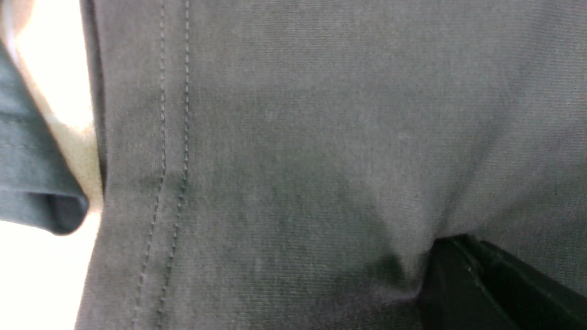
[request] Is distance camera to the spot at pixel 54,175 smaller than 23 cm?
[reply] Yes
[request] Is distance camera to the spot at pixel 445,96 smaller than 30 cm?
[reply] Yes
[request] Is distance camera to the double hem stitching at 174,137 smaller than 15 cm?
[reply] Yes
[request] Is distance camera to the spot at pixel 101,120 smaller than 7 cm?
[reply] No
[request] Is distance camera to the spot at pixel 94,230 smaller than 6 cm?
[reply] No
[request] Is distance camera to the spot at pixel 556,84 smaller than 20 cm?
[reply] Yes
